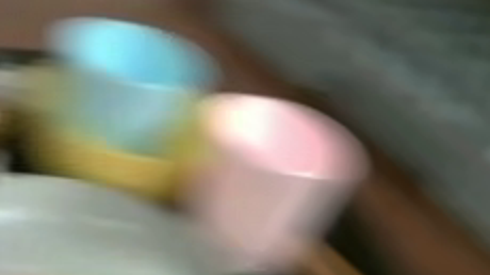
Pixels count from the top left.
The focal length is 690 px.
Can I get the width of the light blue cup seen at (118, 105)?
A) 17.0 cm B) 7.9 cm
B
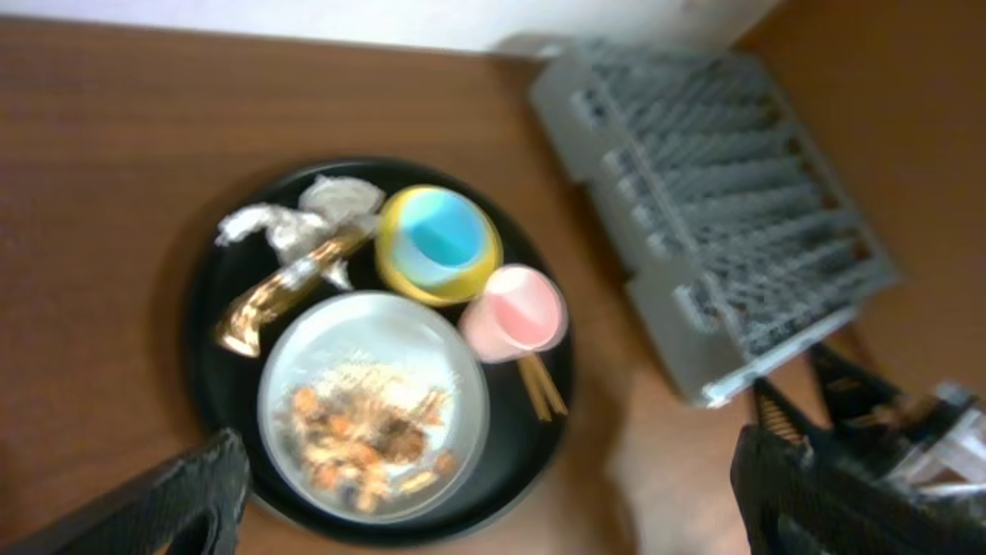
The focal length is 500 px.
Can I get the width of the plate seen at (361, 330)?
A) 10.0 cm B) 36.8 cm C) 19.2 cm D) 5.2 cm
C
